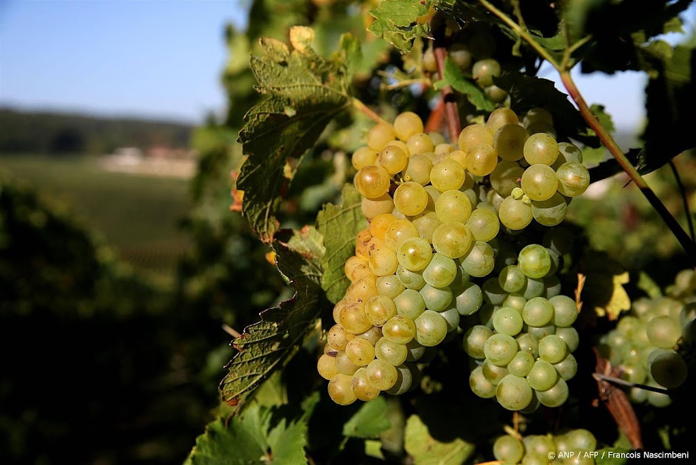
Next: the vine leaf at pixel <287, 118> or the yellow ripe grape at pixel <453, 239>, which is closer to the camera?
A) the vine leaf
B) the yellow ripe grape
B
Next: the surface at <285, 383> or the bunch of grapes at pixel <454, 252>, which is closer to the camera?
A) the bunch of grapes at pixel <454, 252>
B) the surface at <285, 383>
A
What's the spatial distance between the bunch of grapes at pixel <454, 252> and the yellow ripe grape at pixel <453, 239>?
0.5 cm.
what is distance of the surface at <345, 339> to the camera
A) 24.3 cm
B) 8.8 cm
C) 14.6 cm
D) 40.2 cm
A
